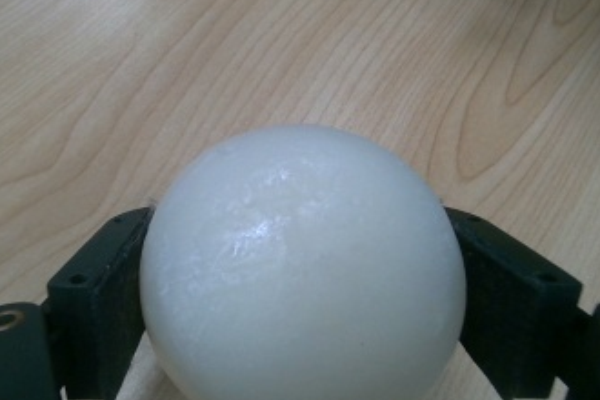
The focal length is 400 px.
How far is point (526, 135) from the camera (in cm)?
13.9
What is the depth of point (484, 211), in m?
0.13
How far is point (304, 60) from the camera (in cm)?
15.4
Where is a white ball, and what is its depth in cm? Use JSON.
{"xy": [302, 273], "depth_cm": 6.6}
